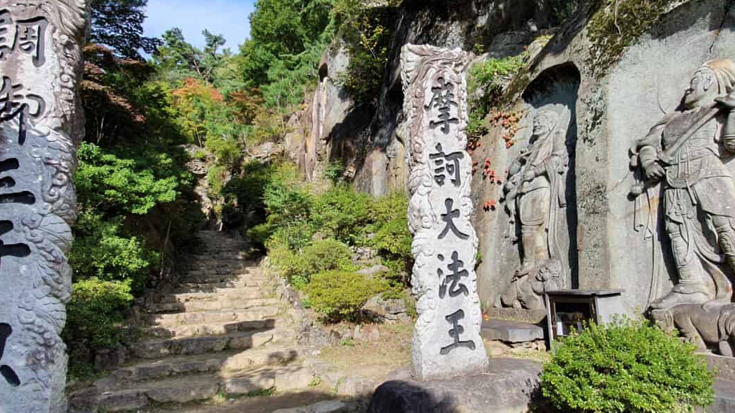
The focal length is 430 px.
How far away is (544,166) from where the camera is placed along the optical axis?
7.23 m

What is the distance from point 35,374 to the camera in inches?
142

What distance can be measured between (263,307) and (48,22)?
5708mm

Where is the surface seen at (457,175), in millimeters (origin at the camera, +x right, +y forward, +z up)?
(1098, 5128, 373)

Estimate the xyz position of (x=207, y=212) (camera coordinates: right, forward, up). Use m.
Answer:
(-6.48, 18.15, -0.25)

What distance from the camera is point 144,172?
7856 millimetres

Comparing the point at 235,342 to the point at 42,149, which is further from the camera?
the point at 235,342

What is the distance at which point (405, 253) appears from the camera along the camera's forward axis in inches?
337

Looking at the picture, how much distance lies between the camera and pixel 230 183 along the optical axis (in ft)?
54.6

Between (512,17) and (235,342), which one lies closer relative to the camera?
(235,342)

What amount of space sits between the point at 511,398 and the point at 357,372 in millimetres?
2190

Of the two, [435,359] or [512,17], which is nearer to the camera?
[435,359]

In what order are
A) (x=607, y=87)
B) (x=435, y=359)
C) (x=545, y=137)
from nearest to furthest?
(x=435, y=359), (x=607, y=87), (x=545, y=137)

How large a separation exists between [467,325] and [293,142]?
52.7 feet

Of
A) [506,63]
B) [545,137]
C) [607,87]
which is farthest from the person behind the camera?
[506,63]

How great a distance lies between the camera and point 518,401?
422cm

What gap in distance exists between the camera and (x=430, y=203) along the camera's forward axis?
4.97 meters

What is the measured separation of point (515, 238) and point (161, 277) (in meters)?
6.96

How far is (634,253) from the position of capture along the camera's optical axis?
581cm

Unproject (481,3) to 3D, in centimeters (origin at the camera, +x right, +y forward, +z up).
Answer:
(284, 1061, 498)

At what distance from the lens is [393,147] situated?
11491 mm

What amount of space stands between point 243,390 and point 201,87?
22078mm

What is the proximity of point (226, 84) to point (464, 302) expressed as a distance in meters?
23.7
